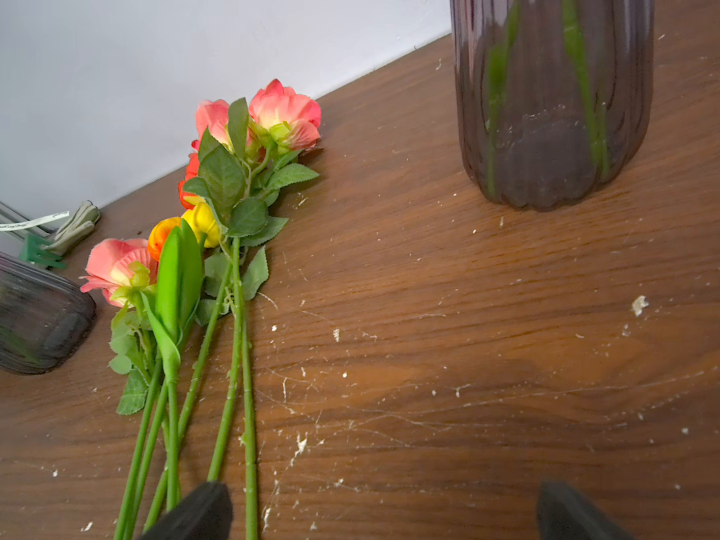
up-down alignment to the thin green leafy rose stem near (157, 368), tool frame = down 7.7 cm
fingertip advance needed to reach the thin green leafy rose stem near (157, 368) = 16.2 cm
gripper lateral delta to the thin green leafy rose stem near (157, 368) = left 16.7 cm
